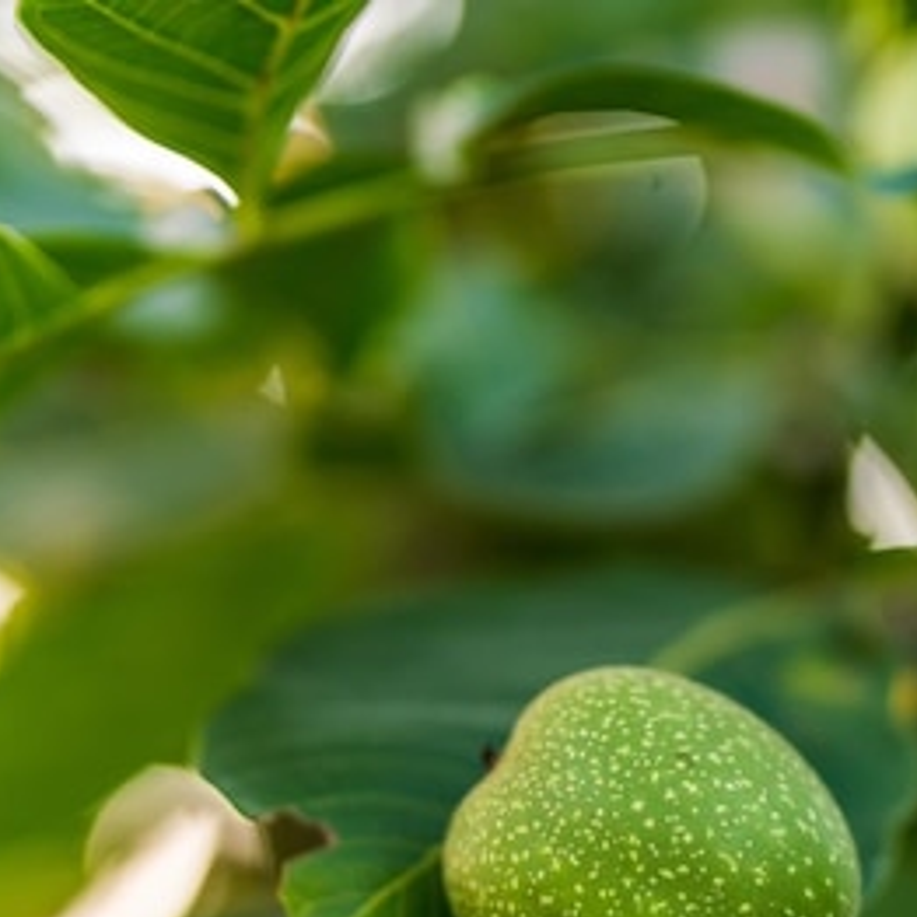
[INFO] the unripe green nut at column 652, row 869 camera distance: 36.9 cm
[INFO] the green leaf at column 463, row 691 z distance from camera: 45.3 cm
